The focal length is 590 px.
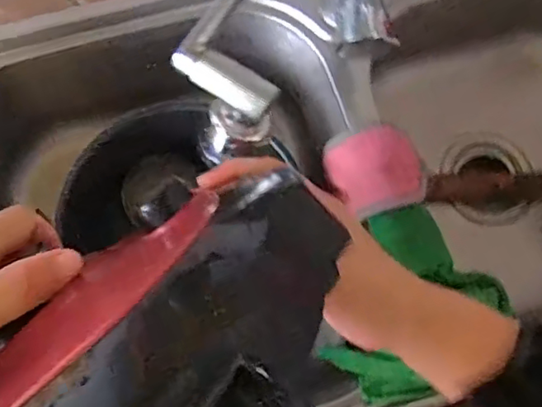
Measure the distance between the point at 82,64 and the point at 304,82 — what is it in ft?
0.739

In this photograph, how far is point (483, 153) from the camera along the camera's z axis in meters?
0.726

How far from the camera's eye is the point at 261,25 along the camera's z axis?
592 mm

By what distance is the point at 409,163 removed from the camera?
54.5cm

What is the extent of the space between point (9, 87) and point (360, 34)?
1.096 feet

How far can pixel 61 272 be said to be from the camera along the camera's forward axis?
258 millimetres

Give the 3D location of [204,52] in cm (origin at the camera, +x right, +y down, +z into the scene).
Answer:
(-4.5, -10.0, 38.6)

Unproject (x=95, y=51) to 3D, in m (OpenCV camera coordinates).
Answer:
(-0.175, -0.151, 0.574)

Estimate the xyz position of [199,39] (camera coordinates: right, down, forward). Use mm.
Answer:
(-49, -110, 391)

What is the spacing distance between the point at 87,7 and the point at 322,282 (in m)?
0.420

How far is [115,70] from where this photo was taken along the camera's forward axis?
58.6 centimetres

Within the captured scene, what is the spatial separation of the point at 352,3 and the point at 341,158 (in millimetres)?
140

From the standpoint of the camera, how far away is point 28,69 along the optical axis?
558mm

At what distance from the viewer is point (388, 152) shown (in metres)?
0.542

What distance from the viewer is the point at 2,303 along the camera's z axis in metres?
0.243

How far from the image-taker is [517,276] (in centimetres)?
73.4

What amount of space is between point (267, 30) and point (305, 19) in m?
0.050
